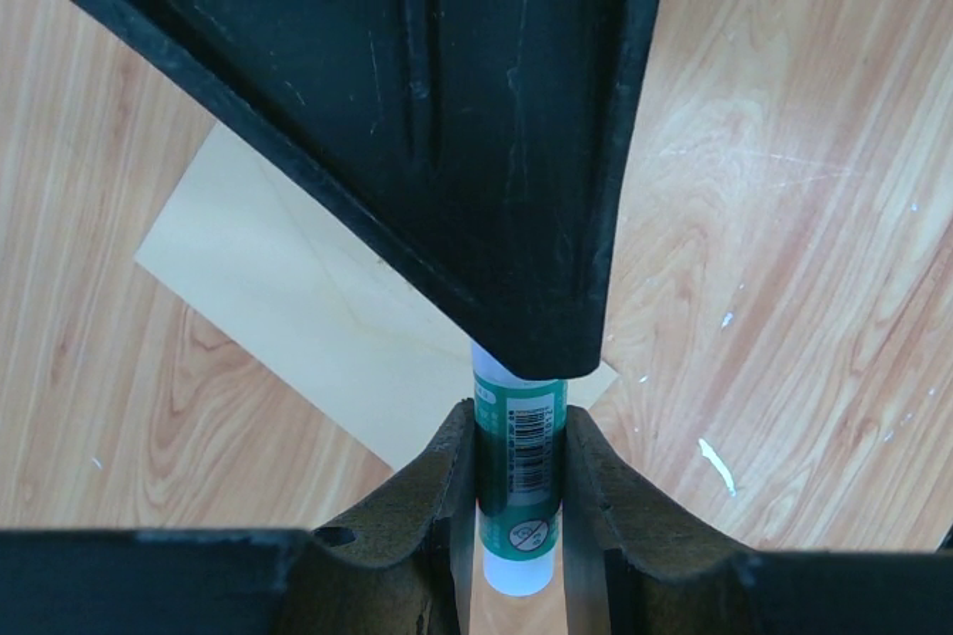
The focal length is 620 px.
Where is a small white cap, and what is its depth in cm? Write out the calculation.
Position in the image: (516, 578)
Opposite edges: (485, 571), (553, 574)
Span in pixels = √((553 − 485)² + (574 − 571)²) = 68 px
True span ≈ 1.6 cm
Depth = focal length × true span / span in pixels = 620 × 1.6 / 68 = 14.6 cm
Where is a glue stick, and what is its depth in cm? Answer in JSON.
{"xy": [520, 405], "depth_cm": 11.8}
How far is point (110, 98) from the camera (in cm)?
29.1
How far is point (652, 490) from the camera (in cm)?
9.4
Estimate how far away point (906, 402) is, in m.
0.278
